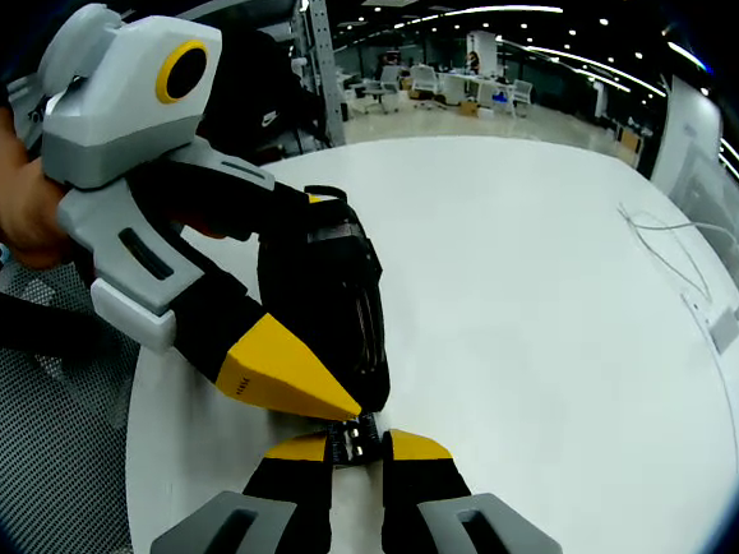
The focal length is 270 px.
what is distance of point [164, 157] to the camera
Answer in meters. 0.098m
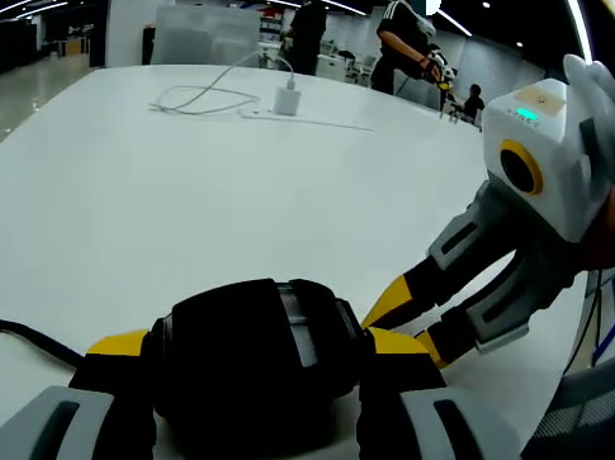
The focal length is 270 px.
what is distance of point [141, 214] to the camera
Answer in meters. 0.200m
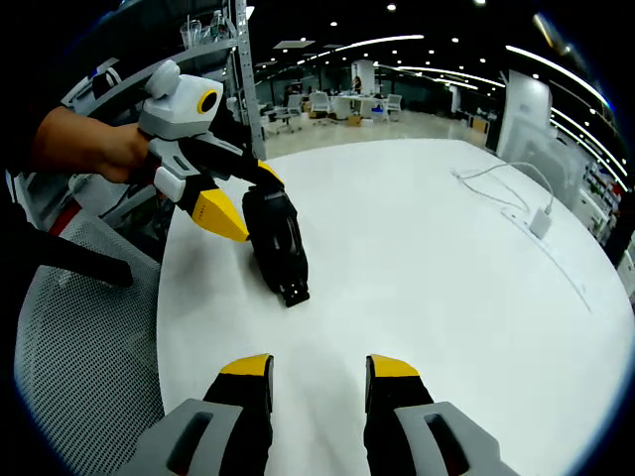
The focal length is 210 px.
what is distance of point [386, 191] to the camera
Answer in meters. 0.338m
